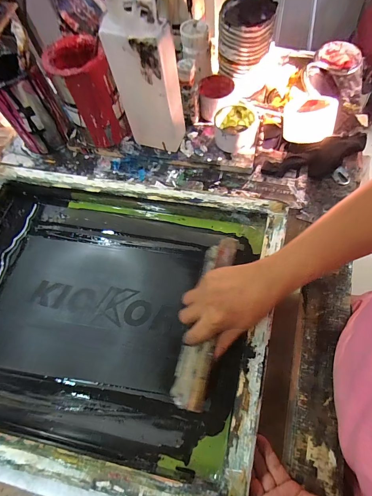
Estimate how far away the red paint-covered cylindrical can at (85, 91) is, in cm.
53.0
